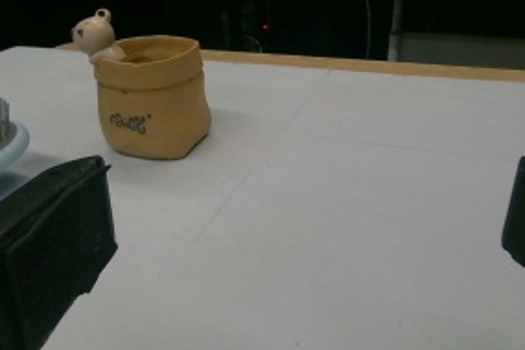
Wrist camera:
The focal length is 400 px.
1. Compared with panning left, does panning the camera right carry more or less chance of the pale figurine seen at column 94, row 32 blocking the middle of the view? Format: JSON
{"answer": "less"}
2. Which direction, left or right, would a camera pan that heads away from the pale figurine seen at column 94, row 32? Format: JSON
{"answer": "right"}
